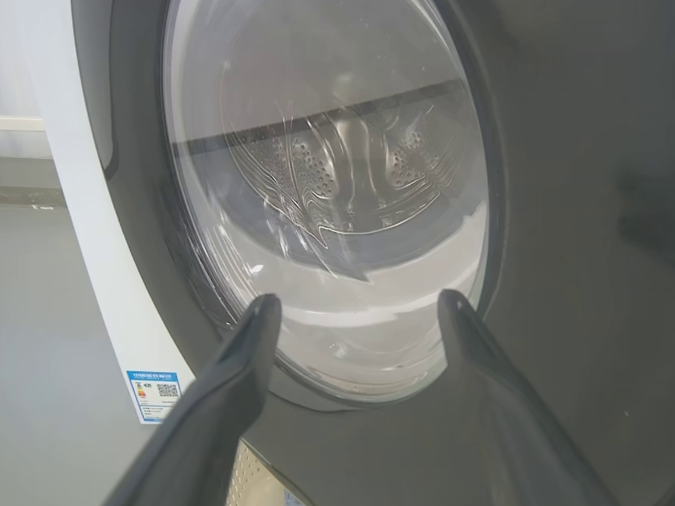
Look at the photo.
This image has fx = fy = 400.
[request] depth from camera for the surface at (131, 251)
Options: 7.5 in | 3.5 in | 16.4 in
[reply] 16.4 in
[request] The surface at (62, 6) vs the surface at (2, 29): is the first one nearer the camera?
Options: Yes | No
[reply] Yes
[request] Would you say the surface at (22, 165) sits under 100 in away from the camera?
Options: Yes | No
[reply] Yes
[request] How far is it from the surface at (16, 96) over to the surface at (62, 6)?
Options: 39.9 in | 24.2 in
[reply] 39.9 in
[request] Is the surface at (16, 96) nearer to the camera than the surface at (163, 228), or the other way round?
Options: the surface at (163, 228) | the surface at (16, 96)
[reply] the surface at (163, 228)
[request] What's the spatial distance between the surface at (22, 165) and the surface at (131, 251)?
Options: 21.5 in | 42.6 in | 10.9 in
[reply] 42.6 in
